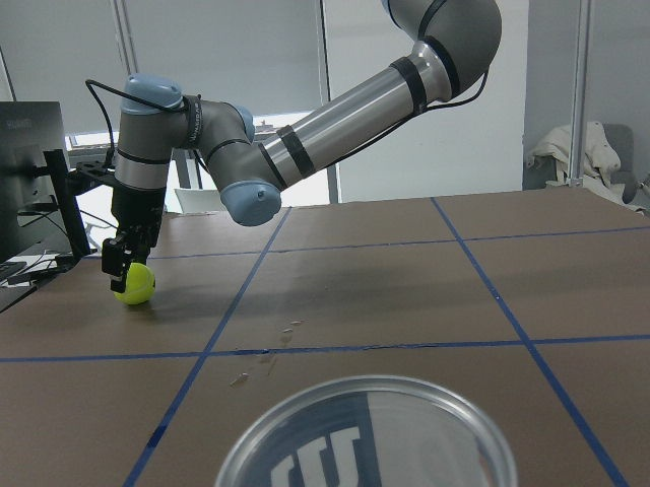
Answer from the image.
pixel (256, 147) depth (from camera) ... 62.7 centimeters
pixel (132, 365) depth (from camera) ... 59.0 centimeters
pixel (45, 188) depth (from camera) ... 113.8 centimeters
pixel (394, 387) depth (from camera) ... 50.2 centimeters
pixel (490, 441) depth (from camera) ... 41.5 centimeters
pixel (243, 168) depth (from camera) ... 61.7 centimeters
